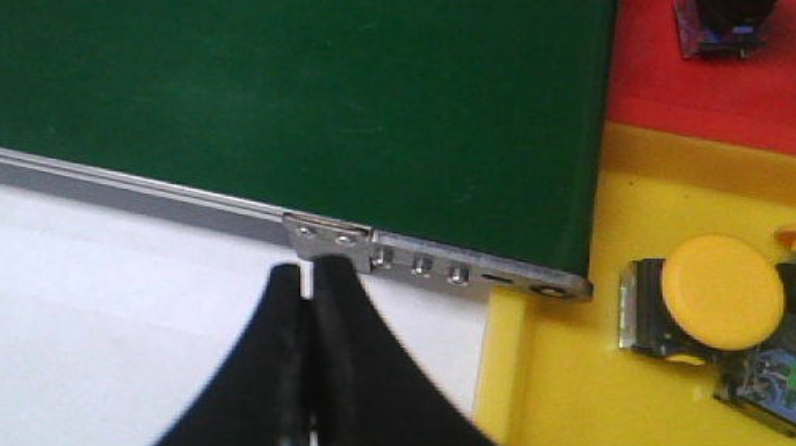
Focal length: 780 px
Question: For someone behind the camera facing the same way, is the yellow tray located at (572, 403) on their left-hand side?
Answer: no

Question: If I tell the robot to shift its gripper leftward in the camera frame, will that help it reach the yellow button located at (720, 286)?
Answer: no

